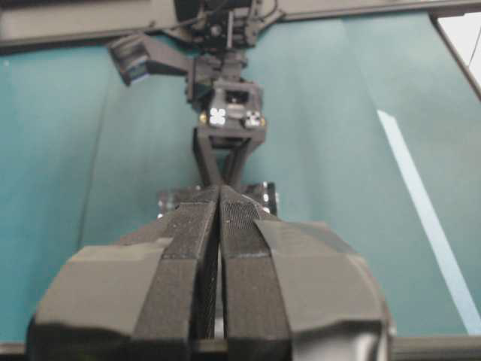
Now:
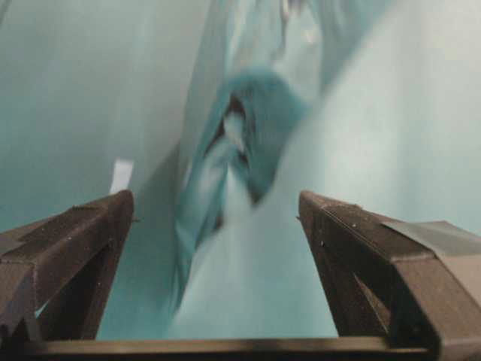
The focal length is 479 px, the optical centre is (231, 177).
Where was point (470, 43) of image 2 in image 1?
[338, 154]
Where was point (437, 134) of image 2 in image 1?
[324, 206]
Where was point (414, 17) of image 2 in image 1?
[305, 149]
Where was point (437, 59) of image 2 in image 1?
[320, 167]
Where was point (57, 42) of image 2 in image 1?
[128, 209]
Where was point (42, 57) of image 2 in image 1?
[122, 218]
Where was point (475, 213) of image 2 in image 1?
[348, 239]
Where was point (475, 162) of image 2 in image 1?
[346, 214]
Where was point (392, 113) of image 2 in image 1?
[299, 201]
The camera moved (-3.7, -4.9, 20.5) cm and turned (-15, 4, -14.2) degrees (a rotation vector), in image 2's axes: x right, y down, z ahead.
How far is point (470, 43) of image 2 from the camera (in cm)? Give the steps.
Match in image 1: (338, 154)
Lens distortion: small
With the camera's turn undone = (338, 154) rotated by (15, -4, 14.2) degrees = (325, 50)
Disparity in x = 325 − 470 = -145 px
Pixels from centre = 325 − 231 = 94 px
Depth = (focal length × move right − pixels from centre × move ahead) ÷ disparity = (479 × (-3.7) − 94 × 20.5) ÷ (-145) = (-1772.3 − 1927) ÷ (-145) = -3699.3 ÷ (-145) = 25.5 cm
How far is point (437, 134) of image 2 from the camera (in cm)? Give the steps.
Match in image 1: (324, 206)
Lens distortion: small
With the camera's turn undone = (324, 206) rotated by (15, -4, 14.2) degrees = (296, 99)
Disparity in x = 296 − 437 = -141 px
Pixels from centre = 296 − 231 = 65 px
Depth = (focal length × move right − pixels from centre × move ahead) ÷ disparity = (479 × (-3.7) − 65 × 20.5) ÷ (-141) = (-1772.3 − 1332.5) ÷ (-141) = -3104.8 ÷ (-141) = 22.0 cm
